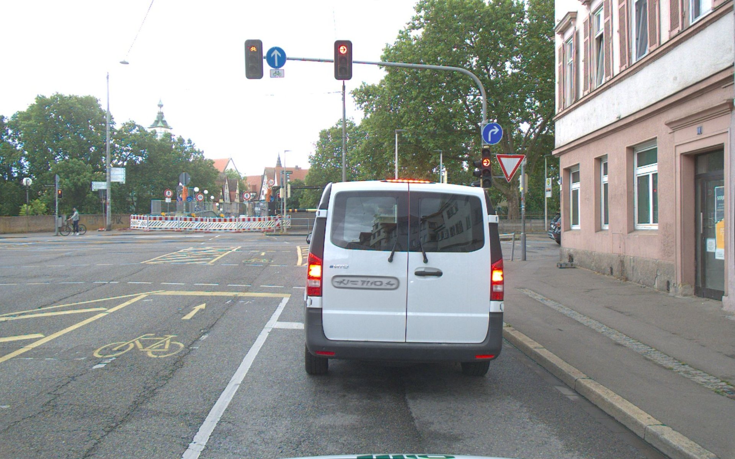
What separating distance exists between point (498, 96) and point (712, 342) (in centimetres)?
3817

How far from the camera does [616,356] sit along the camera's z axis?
6863 millimetres

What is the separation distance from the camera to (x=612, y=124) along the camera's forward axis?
48.3ft

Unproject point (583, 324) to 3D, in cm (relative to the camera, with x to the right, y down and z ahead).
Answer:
(303, 136, 893)

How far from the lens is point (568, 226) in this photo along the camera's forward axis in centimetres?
1903

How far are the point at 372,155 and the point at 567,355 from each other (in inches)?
1642

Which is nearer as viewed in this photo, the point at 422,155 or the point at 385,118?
the point at 385,118

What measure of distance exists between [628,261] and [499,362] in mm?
9888

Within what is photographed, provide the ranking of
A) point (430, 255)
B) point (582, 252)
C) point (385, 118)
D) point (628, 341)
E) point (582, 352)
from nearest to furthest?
1. point (430, 255)
2. point (582, 352)
3. point (628, 341)
4. point (582, 252)
5. point (385, 118)

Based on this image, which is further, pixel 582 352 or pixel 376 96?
pixel 376 96

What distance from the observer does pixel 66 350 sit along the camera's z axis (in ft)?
23.3

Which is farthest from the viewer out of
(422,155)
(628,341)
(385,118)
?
(422,155)

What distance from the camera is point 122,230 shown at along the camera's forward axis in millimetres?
46219

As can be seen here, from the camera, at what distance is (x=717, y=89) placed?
1022cm

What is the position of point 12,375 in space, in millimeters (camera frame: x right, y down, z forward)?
(-3461, 1365, 5926)

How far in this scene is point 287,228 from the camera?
155 ft

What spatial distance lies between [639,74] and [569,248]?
6.42 m

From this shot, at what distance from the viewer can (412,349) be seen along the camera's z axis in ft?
17.5

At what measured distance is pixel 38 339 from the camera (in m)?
7.65

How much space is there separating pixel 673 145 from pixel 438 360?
28.4ft

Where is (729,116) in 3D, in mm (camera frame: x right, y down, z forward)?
(5699, -1663, 9892)

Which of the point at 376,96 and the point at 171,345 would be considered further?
the point at 376,96

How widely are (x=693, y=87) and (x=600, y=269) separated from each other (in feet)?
20.1
